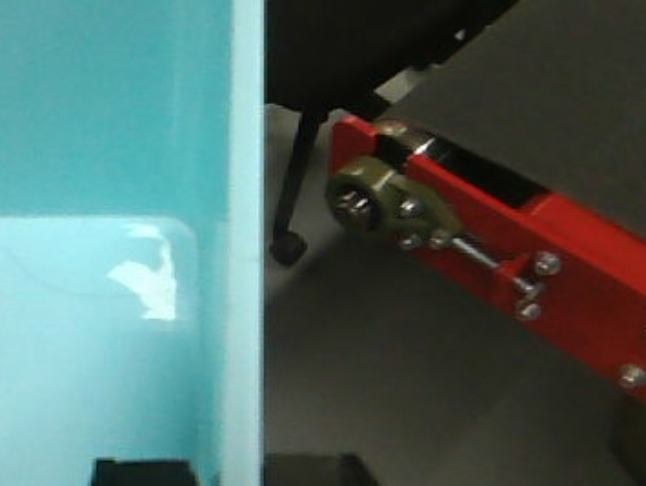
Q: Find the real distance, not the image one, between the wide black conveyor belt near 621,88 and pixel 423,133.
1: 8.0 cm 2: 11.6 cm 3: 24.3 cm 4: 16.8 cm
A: 4
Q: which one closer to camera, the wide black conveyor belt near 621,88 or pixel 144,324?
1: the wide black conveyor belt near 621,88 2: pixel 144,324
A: 2
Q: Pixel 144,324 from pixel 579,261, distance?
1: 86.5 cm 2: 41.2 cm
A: 2
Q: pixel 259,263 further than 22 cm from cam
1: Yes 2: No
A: 2
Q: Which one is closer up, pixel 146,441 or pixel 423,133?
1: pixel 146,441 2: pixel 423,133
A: 1
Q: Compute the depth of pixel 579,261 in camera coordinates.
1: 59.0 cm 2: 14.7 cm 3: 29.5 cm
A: 1
